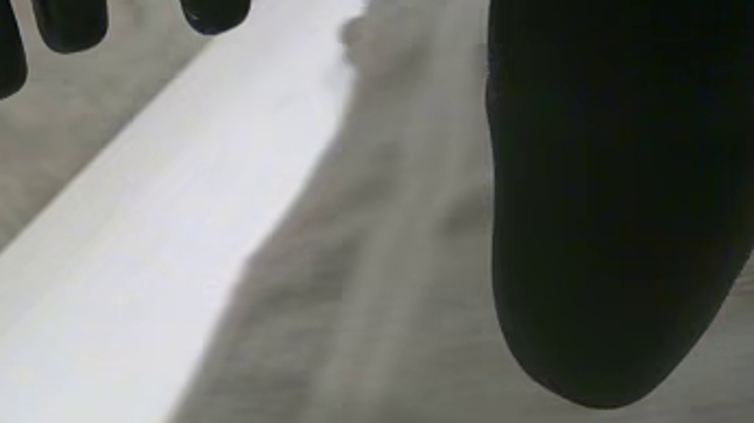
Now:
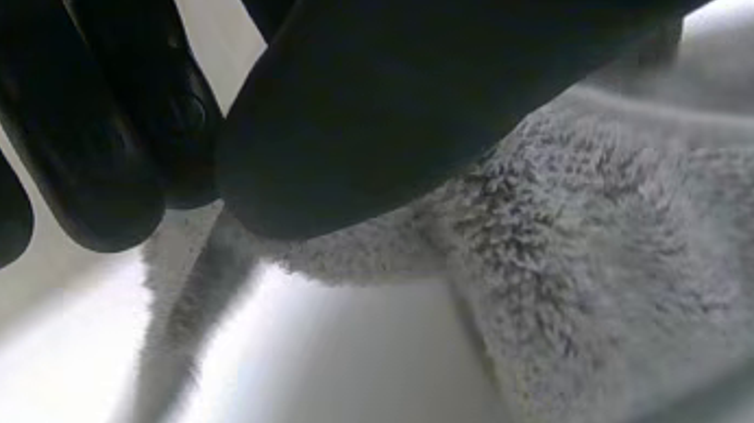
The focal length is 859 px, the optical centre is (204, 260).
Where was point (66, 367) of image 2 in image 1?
out of view
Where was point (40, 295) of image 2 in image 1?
out of view
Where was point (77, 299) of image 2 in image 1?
out of view
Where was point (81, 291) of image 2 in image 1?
out of view
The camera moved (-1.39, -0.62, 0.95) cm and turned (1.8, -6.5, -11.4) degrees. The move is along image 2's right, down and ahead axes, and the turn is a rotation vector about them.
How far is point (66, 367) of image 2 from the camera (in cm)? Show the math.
Match in image 1: out of view, so can't triangulate
Depth ~ 55.5 cm
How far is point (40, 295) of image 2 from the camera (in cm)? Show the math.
Match in image 1: out of view, so can't triangulate
Depth ~ 70.7 cm
